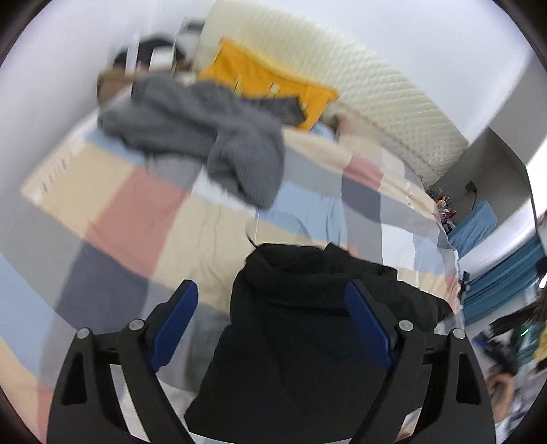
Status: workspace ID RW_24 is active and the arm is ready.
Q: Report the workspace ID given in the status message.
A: The workspace ID is RW_24.
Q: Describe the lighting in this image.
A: Bright, washed out at the upper left.
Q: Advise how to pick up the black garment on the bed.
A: Pinch a raised fold of the fabric and lift it slowly so it doesn't drag the bed cover along.
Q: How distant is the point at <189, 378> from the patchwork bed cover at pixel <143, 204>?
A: approx. 14.1 inches
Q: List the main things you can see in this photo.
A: A bed with a patchwork cover, a black garment, a grey garment, an orange-yellow item, a cream headboard and two dark gripper jaws are in view.
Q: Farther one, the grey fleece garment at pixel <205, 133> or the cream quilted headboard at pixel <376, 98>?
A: the cream quilted headboard
